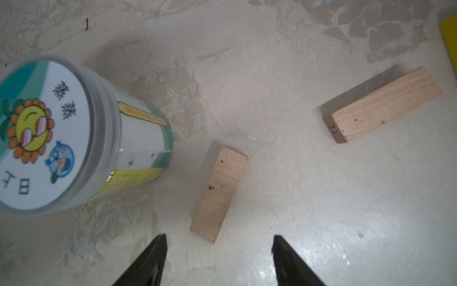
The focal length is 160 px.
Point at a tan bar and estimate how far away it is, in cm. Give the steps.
Pixel: (219, 194)
Opposite edges: (204, 189), (231, 200)
Size in pixels = √((231 - 204)² + (200 - 189)²) = 29 px
True size ≈ 2.5 cm
Depth = focal length · true size / size in pixels = 160 · 2.5 / 29 = 13.8 cm
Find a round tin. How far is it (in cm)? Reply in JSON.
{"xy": [49, 133], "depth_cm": 8.3}
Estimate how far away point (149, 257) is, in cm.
7.2
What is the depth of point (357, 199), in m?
0.134
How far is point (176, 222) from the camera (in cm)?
15.6
